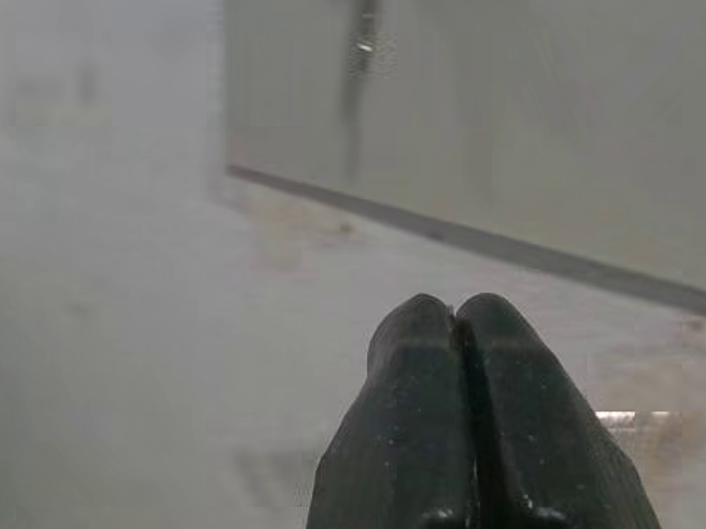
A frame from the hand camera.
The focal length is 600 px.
1. Would the surface at (568, 456) be farther from the viewpoint than the surface at (614, 58)?
Nope
2. If I'm looking through this camera, how far away is the surface at (118, 323)? Reply in plain English.
474 mm from the camera.
3. how far apart the surface at (275, 382) and the surface at (568, 456)
Reply in plain English.
Just about 318 mm.
4. depth of the surface at (275, 382)
Reply in plain English.
I'd say 365 mm.
5. I'd like to know the distance between the surface at (387, 259) and the surface at (109, 229). Reply in plain English.
About 251 mm, straight-line.
6. The surface at (109, 229) vs the surface at (387, 259): how much deeper into the scene is the first? Reply in plain English.
Something like 161 mm.
7. Camera distance of the surface at (534, 280)? Reply in plain English.
Maybe 239 mm.
